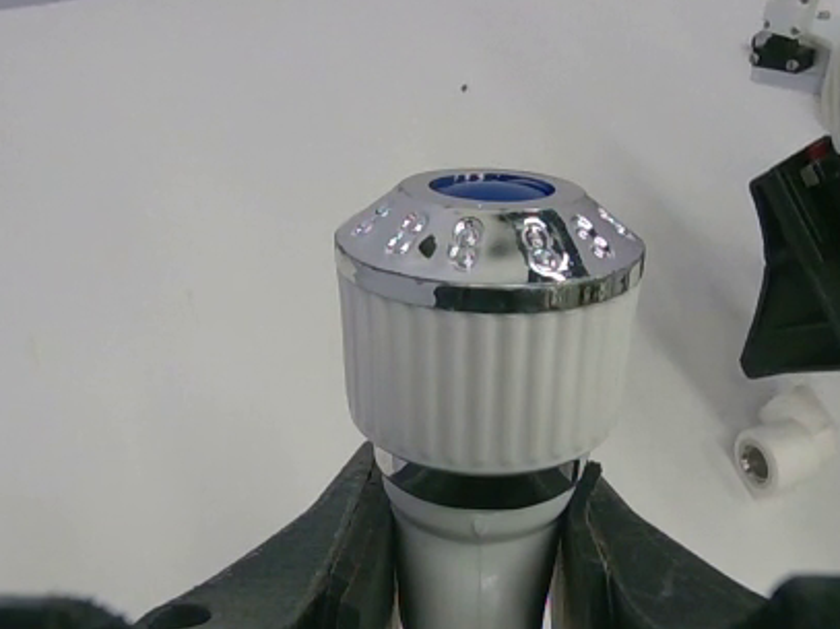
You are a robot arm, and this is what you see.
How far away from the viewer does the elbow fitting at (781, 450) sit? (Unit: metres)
I'd say 0.435 m.

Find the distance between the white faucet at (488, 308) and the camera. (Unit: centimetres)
It's roughly 8.5 cm from the lens.

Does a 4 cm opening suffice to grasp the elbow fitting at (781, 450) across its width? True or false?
false

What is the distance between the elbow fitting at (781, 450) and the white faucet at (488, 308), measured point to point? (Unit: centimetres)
Somewhere around 38.6 cm.

